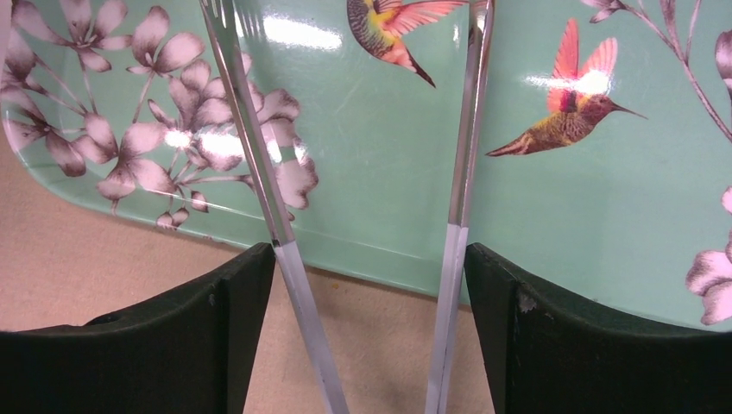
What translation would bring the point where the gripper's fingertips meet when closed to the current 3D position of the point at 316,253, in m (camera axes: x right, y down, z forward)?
(-0.024, 0.003, 0.019)

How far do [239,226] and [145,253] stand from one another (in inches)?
2.03

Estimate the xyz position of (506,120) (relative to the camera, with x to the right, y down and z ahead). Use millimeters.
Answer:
(59, -40, 164)

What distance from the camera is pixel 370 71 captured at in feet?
0.540

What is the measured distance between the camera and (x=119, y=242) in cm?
17.8

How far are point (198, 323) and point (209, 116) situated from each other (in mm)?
112

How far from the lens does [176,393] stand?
77 mm

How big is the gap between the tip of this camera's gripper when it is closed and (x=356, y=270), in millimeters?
21

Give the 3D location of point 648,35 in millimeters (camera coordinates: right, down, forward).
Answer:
(119, -76, 159)

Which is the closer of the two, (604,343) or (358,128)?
(604,343)

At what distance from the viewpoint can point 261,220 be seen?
17.0 centimetres

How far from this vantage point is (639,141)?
162mm

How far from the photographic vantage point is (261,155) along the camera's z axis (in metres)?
0.164

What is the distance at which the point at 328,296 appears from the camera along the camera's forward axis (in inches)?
6.93

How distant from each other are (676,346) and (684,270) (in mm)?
156

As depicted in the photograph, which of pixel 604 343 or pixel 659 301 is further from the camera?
pixel 659 301

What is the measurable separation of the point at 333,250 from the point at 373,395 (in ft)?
0.242

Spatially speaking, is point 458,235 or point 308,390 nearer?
point 458,235

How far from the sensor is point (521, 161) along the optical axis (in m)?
0.165

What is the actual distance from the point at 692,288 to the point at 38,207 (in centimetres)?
30.9

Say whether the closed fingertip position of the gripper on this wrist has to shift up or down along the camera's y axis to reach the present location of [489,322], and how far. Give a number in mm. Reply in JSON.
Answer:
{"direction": "down", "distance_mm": 20}

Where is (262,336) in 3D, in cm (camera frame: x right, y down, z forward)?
(-5.3, 6.0, 17.9)

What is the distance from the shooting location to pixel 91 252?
179mm

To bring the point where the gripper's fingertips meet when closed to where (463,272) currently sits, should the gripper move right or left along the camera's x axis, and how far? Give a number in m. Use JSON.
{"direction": "right", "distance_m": 0.041}

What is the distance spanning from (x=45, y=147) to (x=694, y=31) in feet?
0.946
